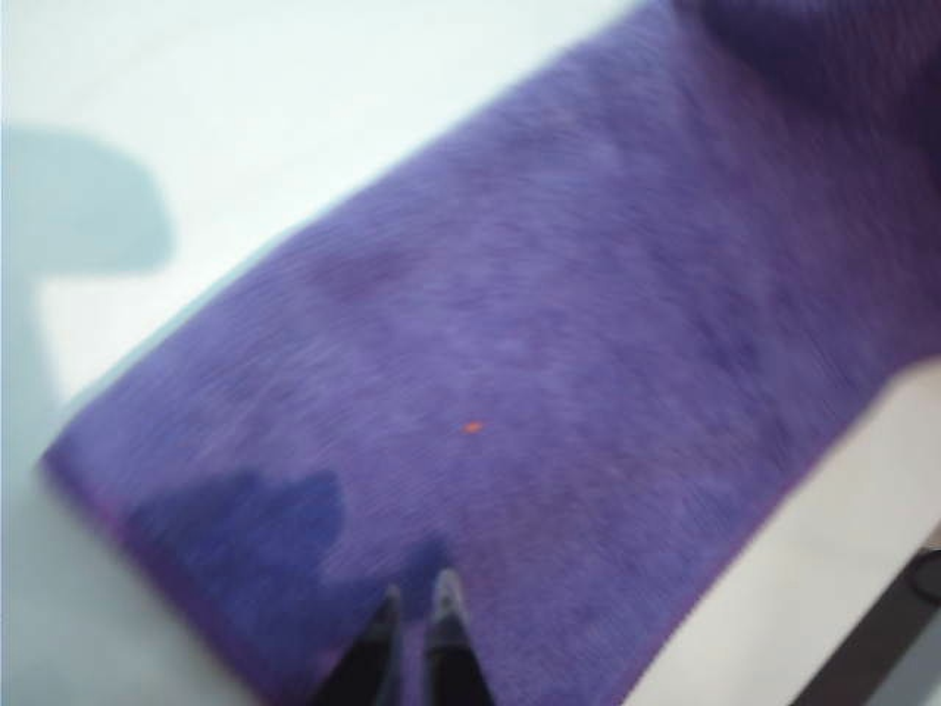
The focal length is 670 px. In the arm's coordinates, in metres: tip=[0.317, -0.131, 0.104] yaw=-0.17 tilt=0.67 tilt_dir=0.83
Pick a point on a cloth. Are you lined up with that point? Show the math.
Cloth: pixel (559, 353)
Where the gripper would land, going straight down: (334, 532)
Gap right in the image ≈ 0.057 m
Gap up in the image ≈ 0.043 m
Image right, in the arm's axes = (cos(yaw), sin(yaw)) = (cos(-0.17), sin(-0.17)) = (0.986, -0.169)
Image up, in the arm's axes = (-sin(yaw), cos(yaw)) = (0.169, 0.986)
Move = gap right × image right + gap up × image up = 0.057 × (0.986, -0.169) + 0.043 × (0.169, 0.986) = (0.063, 0.033) m
Target = tip + move = (0.317, -0.131) + (0.063, 0.033) = (0.380, -0.098) m
Distance to move = √(0.063² + 0.033²) = 0.071 m
Lined up (within 0.02 m)? 0.071 ≥ 0.02, so no
